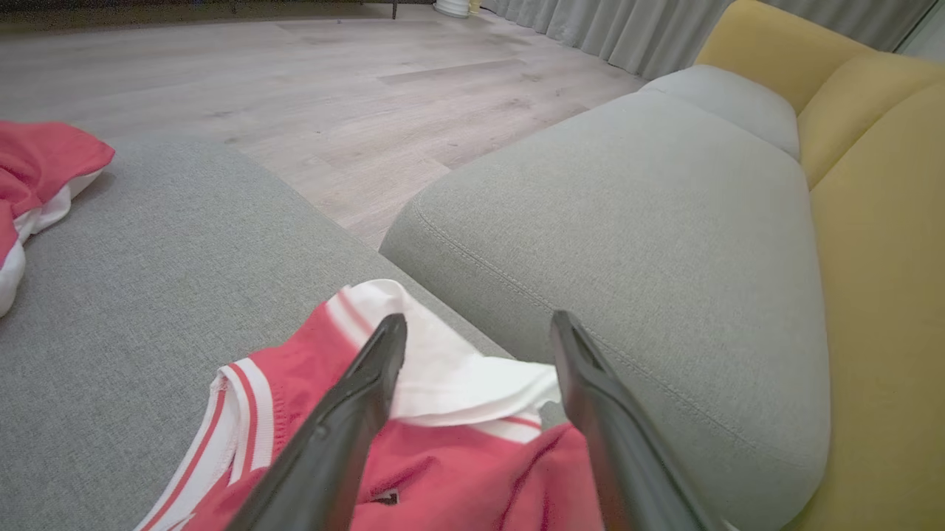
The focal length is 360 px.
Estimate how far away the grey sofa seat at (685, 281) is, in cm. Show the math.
Actual size: about 51.5 cm
Endpoints: (509, 147), (828, 391)
Size in pixels = sqrt((828 - 509)^2 + (391 - 147)^2) = 402 px
Depth = focal length * actual size / size in pixels = 360 * 51.5 / 402 = 46.1 cm
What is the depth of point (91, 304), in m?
0.220
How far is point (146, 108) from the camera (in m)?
1.038
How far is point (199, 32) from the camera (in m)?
1.514
